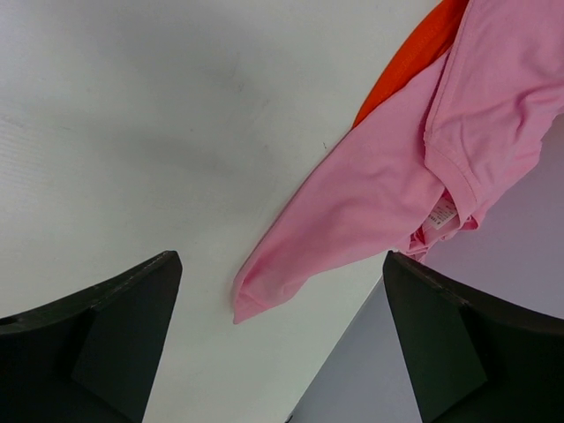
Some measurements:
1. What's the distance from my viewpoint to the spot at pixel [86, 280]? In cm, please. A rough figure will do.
~23cm
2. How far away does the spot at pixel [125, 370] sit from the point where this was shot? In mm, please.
~100mm
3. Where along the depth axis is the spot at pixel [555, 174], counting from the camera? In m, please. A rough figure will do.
~0.36m
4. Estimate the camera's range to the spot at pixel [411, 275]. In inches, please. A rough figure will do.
~5in
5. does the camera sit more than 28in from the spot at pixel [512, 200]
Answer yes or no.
No
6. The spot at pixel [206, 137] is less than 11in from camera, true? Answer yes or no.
Yes
